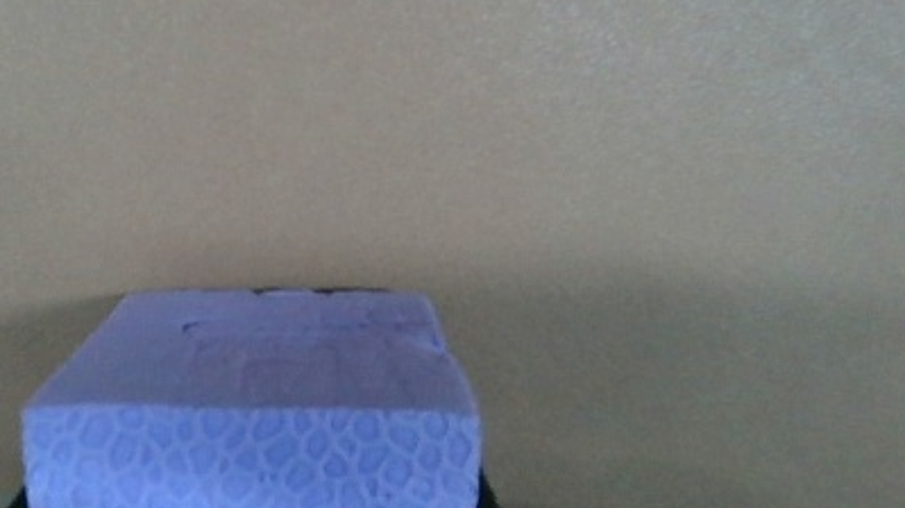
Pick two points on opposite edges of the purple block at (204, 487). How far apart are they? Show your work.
True size ≈ 5.9 cm
Edges: (28, 487), (477, 487)
Size in the image = 477 - 28 = 449 px
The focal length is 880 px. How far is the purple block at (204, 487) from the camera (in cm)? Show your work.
Distance = focal length × true size / size in the image = 880 × 5.9 / 449 = 11.6 cm
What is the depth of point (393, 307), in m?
0.166
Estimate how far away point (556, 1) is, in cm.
17.7
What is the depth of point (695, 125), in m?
0.182
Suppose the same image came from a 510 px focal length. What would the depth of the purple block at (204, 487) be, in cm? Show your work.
Distance = focal length × true size / size in the image = 510 × 5.9 / 449 = 6.7 cm
